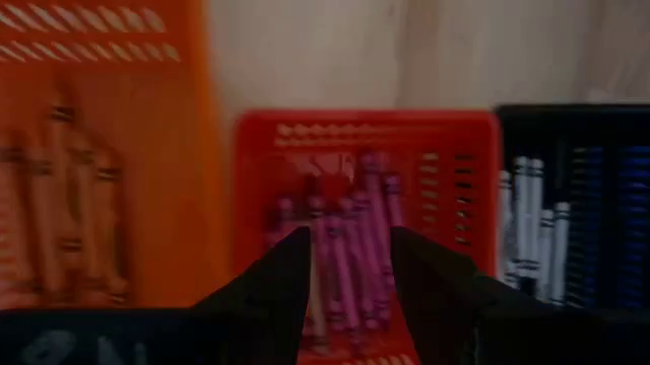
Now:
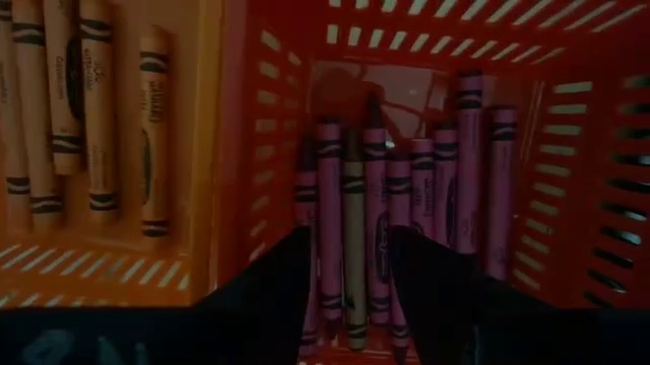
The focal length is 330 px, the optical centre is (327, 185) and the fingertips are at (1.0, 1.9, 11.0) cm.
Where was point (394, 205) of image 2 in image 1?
[335, 246]
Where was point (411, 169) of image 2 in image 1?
[342, 220]
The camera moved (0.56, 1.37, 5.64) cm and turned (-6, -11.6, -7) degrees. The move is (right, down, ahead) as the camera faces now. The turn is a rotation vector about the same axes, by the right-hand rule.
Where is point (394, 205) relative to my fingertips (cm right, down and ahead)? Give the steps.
Match in image 1: (335, 246)
Lens distortion: too large to triangulate
Estimated depth ≈ 12.8 cm
Right of the camera = (x - centre x) · depth / focal length = (394 - 327) · 12.8 / 330 = 2.6 cm
Down from the camera = (y - centre y) · depth / focal length = (205 - 185) · 12.8 / 330 = 0.8 cm
Offset = (right, down, depth) - fingertips = (2.6, 0.8, 12.8) - (1.0, 1.9, 11.0) = (1.6, -1.1, 1.8) cm
Would closing now pinch that exact spot? no
